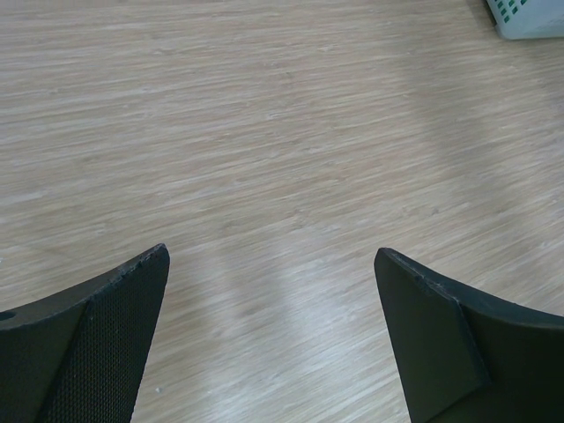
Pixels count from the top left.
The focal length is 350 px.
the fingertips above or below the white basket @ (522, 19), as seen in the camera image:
below
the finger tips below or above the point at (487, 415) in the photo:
above
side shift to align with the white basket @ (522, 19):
right 28.4 centimetres
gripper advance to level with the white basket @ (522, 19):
34.4 centimetres
